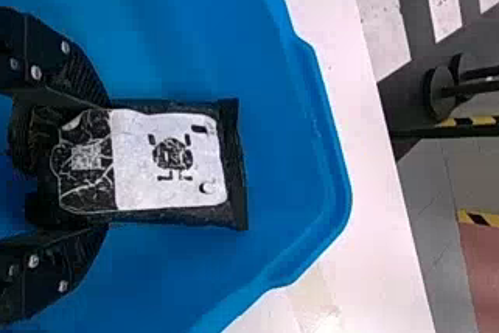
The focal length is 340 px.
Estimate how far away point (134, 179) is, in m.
0.175
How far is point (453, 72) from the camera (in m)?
2.144
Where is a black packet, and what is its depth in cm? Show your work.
Position in the image: (139, 164)
Endpoints: (22, 164), (243, 164)
Apparent span = 243 − 22 = 221 px
Actual span ≈ 12.6 cm
Depth = focal length × actual span / apparent span = 340 × 12.6 / 221 = 19.4 cm
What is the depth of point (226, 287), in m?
0.189
